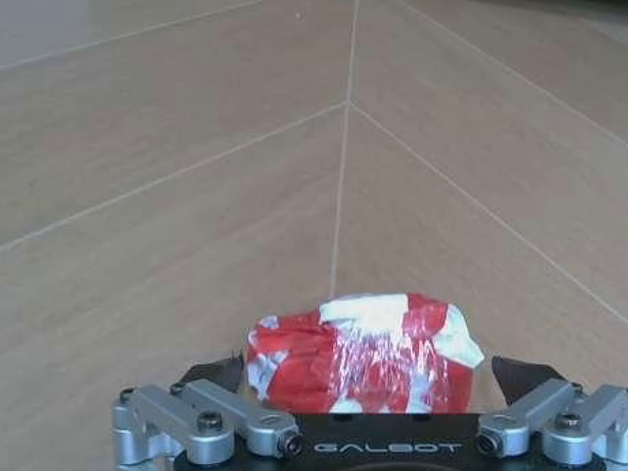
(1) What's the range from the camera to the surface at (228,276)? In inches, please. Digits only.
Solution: 9.9
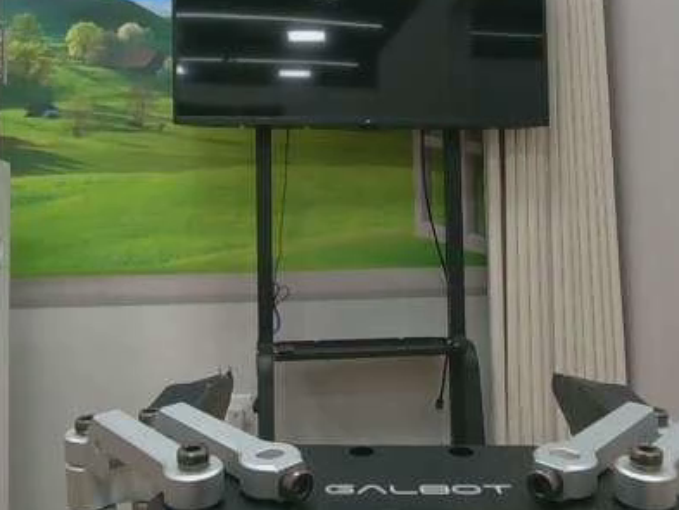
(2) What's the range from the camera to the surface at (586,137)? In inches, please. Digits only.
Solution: 71.4
